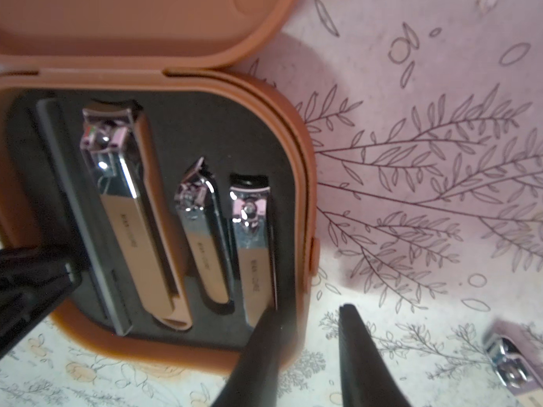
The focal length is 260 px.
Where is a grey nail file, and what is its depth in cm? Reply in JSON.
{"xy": [98, 238], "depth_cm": 9.5}
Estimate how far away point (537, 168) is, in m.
0.081
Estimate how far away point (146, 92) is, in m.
0.074
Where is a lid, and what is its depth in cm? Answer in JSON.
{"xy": [72, 6], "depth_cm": 7.4}
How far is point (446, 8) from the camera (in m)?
0.069
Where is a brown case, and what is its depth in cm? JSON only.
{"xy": [124, 17], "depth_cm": 7.4}
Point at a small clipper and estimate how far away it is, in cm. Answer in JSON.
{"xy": [251, 228], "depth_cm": 8.5}
